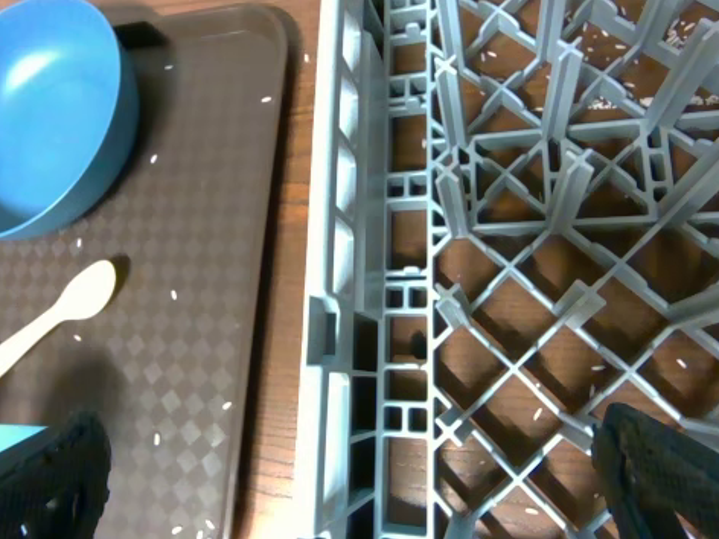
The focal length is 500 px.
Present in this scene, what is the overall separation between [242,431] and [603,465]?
0.827ft

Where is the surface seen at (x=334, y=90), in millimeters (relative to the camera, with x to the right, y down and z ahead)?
(-12, -86, 236)

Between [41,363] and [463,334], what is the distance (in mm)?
307

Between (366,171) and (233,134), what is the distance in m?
0.136

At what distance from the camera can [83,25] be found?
0.377 metres

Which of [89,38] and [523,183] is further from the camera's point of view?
[89,38]

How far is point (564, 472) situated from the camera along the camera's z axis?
257 millimetres

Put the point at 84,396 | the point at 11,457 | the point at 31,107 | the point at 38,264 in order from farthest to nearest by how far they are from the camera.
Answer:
1. the point at 31,107
2. the point at 38,264
3. the point at 84,396
4. the point at 11,457

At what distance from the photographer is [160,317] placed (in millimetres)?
339

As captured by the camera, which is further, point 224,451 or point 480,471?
point 224,451

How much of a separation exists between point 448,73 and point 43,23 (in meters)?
0.355

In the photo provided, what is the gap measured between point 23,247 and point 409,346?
32.2 centimetres

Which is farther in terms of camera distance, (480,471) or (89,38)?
(89,38)

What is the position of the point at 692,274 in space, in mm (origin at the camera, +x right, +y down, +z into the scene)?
(172, 3, 259)

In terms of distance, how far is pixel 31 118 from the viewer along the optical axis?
411 mm

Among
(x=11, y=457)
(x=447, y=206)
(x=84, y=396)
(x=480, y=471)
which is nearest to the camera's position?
(x=11, y=457)

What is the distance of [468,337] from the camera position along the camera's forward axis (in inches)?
11.14

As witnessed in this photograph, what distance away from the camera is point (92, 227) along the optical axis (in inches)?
14.69

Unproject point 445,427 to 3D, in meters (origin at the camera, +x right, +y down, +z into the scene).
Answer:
(0.046, 0.084, 0.264)

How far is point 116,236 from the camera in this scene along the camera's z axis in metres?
0.365

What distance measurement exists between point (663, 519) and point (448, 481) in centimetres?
20.3

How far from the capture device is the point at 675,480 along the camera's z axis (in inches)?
2.90

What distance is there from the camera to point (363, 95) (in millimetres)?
270
